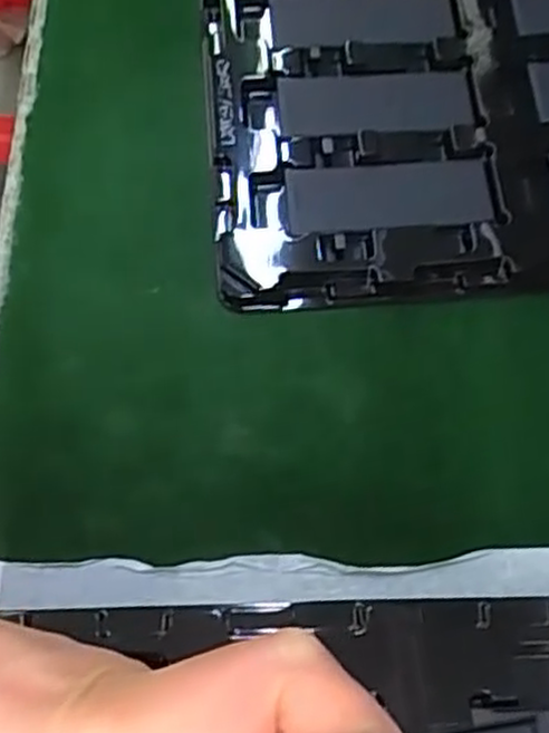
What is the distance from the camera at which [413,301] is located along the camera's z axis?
37.9cm

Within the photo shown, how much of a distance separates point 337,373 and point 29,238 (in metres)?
0.157

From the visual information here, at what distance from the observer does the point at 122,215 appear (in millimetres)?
401

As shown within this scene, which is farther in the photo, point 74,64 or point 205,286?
point 74,64

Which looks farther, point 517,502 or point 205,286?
point 205,286

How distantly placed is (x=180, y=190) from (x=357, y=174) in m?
0.084

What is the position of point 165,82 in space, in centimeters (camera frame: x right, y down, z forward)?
(-5.3, -13.9, 43.1)

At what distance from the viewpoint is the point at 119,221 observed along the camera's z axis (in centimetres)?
40.1

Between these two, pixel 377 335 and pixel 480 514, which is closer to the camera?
pixel 480 514

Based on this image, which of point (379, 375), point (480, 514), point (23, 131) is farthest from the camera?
point (23, 131)

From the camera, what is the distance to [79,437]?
0.352 m

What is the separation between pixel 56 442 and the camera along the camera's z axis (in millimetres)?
351

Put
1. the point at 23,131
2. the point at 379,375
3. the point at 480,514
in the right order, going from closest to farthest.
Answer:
the point at 480,514
the point at 379,375
the point at 23,131

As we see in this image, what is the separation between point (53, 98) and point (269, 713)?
374 mm

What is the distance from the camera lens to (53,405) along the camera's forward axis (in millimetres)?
358

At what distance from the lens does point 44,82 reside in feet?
1.465

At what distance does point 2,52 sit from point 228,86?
3.994ft

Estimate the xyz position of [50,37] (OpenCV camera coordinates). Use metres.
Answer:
(-0.116, -0.170, 0.460)

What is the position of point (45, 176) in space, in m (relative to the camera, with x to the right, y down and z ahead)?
(-0.109, -0.090, 0.416)

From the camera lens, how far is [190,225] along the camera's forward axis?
39.5 cm

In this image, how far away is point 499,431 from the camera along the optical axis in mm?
349

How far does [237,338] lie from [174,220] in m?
0.067

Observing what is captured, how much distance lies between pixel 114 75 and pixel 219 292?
137 mm
